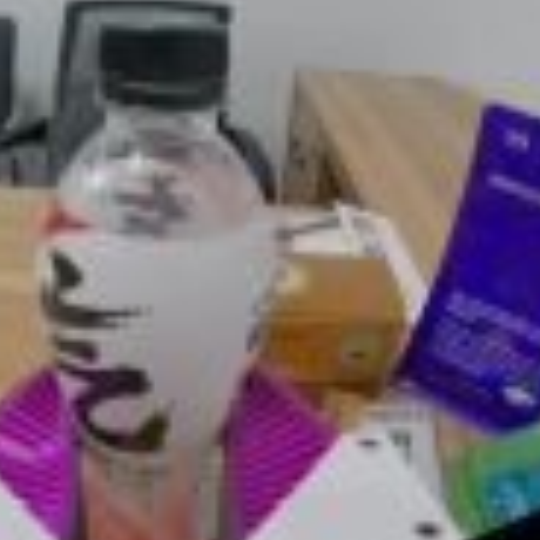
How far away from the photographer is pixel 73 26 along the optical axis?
3.574 ft

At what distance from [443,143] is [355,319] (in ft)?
2.009

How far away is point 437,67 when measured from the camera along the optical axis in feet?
4.530

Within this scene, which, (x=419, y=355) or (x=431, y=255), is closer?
(x=419, y=355)

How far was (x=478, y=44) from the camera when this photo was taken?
1135 millimetres

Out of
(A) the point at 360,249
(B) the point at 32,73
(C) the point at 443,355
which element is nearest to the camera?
(C) the point at 443,355

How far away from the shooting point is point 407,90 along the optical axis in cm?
113.1

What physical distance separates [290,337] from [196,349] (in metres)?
0.201

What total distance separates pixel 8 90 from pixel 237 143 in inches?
27.62

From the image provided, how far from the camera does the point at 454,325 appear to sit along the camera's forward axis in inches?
12.91

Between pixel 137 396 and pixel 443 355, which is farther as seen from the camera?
pixel 443 355

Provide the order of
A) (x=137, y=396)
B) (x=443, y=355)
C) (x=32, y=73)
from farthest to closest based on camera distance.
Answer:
(x=32, y=73) → (x=443, y=355) → (x=137, y=396)

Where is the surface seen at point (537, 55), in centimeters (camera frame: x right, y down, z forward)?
(58.5, -39.6, 89.8)

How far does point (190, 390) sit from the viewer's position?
108 mm

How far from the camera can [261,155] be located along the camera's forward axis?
3.375 feet

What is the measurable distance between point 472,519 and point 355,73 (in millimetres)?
1175

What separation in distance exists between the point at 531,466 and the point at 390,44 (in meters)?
1.497

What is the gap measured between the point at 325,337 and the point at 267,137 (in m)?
1.402

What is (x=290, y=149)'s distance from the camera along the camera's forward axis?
1215 mm

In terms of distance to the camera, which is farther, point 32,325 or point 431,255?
point 431,255

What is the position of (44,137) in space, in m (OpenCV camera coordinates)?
(-0.533, -0.306, 1.107)

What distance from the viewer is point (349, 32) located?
146.5 centimetres

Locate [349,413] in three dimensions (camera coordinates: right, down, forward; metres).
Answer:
(0.050, 0.086, 0.295)
